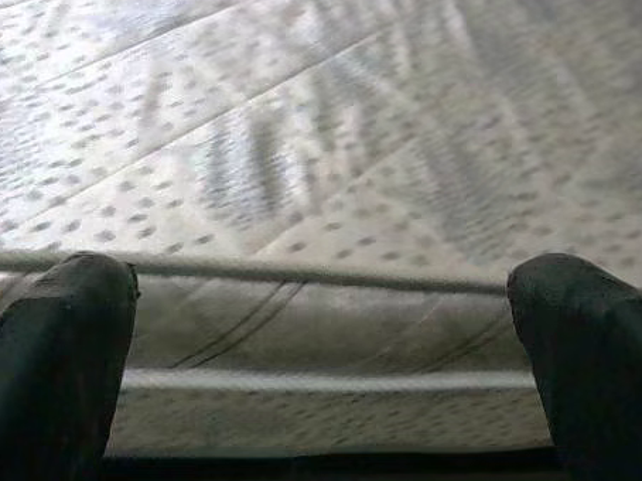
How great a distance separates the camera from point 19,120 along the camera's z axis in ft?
1.147

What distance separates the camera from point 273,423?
391 millimetres

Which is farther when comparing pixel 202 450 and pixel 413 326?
pixel 202 450

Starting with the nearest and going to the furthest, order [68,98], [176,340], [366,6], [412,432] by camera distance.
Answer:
[176,340] → [68,98] → [412,432] → [366,6]

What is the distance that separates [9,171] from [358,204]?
0.209m

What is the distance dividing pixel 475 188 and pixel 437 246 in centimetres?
6.5

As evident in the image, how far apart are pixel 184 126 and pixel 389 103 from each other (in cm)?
15.5

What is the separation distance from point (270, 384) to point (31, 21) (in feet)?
1.042

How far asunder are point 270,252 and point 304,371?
7.5 cm

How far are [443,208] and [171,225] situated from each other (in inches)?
6.80

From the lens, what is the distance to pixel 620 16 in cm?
61.5

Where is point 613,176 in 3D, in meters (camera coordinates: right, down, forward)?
(0.215, -0.047, 0.435)

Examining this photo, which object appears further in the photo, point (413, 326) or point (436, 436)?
point (436, 436)

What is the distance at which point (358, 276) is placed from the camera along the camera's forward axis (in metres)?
0.328

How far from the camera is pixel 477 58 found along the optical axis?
19.63 inches

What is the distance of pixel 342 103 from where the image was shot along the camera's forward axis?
42.1 centimetres

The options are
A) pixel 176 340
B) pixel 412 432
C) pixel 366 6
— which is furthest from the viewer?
pixel 366 6

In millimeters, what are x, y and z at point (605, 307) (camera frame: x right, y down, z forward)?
(38, 9, 78)

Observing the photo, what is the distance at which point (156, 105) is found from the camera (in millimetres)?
382

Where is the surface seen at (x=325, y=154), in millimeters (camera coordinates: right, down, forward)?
(3, -57, 384)

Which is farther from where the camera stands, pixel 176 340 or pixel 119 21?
pixel 119 21

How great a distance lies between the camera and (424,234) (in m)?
0.359

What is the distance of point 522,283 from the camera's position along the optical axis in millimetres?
103
